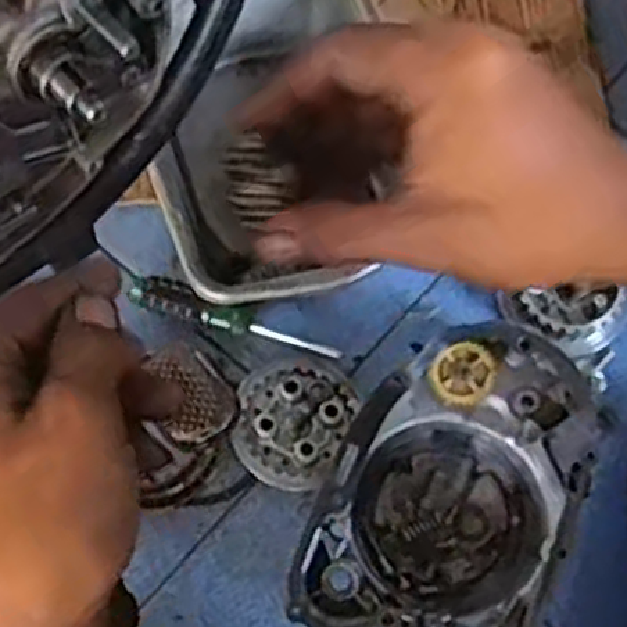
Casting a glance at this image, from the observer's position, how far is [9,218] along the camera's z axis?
1.552 feet

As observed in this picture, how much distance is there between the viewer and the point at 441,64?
0.944ft

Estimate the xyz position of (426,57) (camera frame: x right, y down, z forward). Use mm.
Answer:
(33, -76, 289)

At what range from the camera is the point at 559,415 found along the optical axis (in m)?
0.694

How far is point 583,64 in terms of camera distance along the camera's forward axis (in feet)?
2.961

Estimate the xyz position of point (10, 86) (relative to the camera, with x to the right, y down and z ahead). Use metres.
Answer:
(-0.143, -0.106, 0.435)

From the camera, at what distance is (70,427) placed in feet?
0.761

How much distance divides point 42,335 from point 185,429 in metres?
0.168

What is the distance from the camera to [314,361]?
77.9 centimetres

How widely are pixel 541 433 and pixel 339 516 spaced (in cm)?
15.8

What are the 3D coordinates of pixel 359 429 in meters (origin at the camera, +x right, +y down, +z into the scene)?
(0.033, 0.086, 0.686)

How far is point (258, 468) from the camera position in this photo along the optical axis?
742 mm

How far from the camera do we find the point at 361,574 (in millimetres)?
697

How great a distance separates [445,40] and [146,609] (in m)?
0.541

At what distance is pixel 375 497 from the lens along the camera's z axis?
0.736 metres

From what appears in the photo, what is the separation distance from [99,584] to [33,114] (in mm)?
310

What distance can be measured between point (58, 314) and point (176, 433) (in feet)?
0.534

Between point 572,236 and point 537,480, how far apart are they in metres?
0.433
